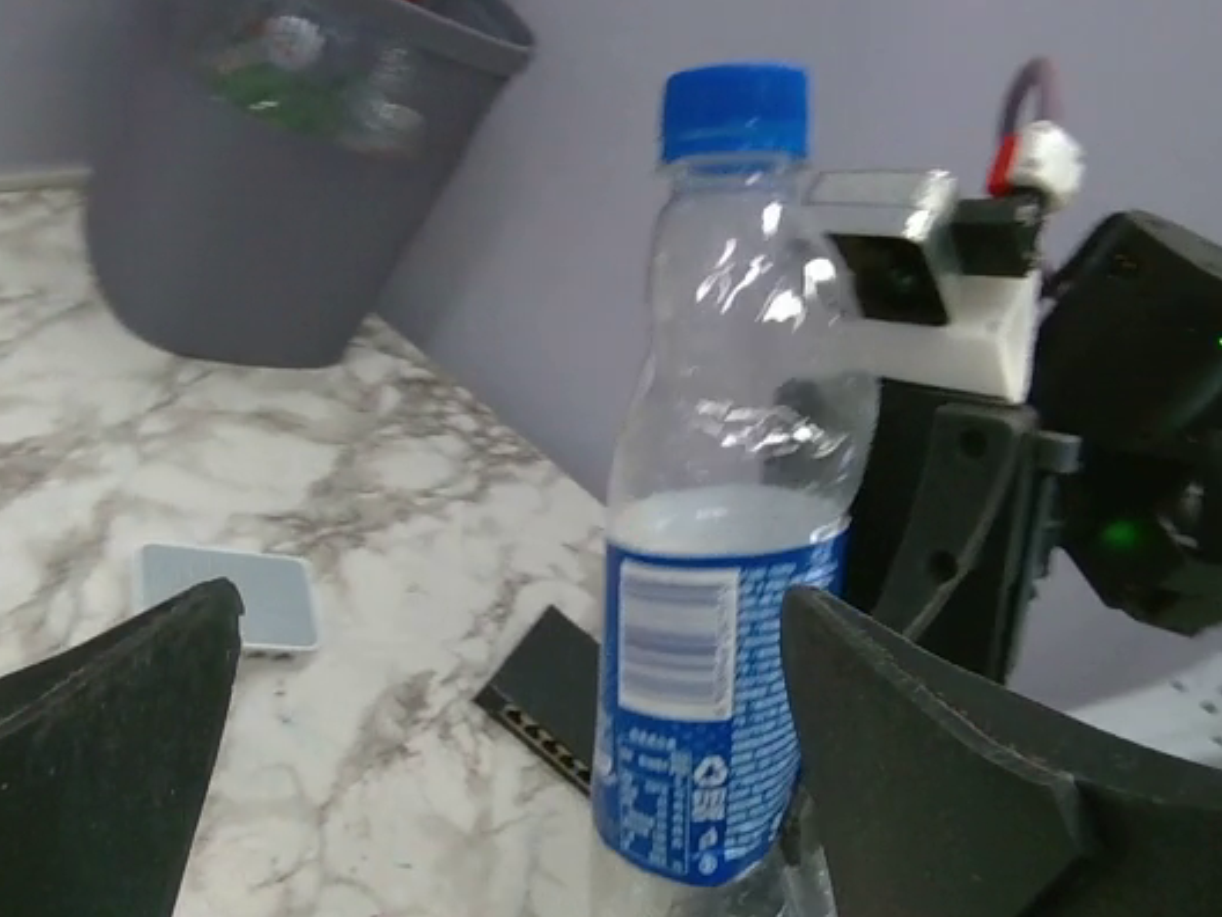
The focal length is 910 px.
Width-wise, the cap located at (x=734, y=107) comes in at 1.6 cm.
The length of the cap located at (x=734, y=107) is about 2.9 cm.
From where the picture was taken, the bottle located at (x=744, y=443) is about 18.4 cm away.
